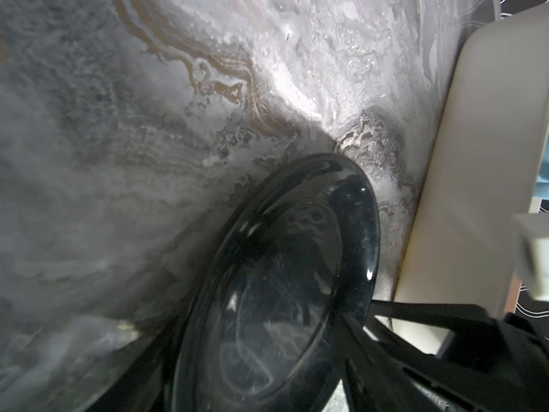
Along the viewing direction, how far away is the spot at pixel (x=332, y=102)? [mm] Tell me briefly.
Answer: Looking through the camera, the spot at pixel (x=332, y=102) is about 136 mm away.
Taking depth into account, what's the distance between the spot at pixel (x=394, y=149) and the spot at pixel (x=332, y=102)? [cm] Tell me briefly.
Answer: From the spot at pixel (x=394, y=149) to the spot at pixel (x=332, y=102) it is 9.3 cm.
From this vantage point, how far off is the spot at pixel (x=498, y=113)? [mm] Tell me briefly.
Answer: The spot at pixel (x=498, y=113) has a depth from the camera of 202 mm.
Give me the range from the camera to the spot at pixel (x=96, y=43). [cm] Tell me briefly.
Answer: The z-distance from the camera to the spot at pixel (x=96, y=43) is 6.3 cm.
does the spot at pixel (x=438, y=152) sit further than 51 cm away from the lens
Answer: no
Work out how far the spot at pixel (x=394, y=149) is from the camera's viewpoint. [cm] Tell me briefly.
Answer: In this image, the depth of the spot at pixel (x=394, y=149) is roughly 19.9 cm.
